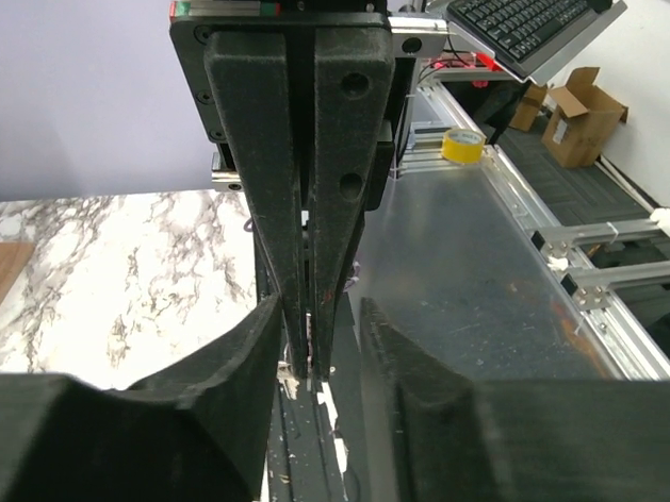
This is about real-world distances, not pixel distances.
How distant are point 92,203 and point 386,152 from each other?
0.815m

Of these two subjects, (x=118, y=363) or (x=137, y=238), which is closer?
(x=118, y=363)

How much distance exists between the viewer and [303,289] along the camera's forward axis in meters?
0.149

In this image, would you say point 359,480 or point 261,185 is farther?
point 261,185

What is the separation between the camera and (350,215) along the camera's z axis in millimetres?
139

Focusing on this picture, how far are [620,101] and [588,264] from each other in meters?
2.136

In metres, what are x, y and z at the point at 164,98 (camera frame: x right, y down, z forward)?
(-0.307, -0.276, 0.753)

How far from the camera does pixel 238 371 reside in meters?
0.082

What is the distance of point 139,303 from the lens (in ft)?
2.147

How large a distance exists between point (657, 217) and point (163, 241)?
3.141ft

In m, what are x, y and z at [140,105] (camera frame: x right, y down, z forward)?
(-0.352, -0.263, 0.754)

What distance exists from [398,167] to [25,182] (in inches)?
29.76

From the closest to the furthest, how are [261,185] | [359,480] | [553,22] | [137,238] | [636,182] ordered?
1. [359,480]
2. [261,185]
3. [553,22]
4. [137,238]
5. [636,182]

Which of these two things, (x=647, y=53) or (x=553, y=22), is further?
(x=647, y=53)

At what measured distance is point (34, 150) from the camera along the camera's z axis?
77.3 centimetres

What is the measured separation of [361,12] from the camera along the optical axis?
120 millimetres

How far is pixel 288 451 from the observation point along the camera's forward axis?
1.687 ft

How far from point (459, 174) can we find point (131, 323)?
727 millimetres

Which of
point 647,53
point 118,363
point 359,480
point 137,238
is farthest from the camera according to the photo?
point 647,53

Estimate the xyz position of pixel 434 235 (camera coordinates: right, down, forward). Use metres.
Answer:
(0.190, -0.030, 0.801)

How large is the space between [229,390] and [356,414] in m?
0.023

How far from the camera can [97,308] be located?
25.34 inches

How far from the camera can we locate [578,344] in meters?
0.648
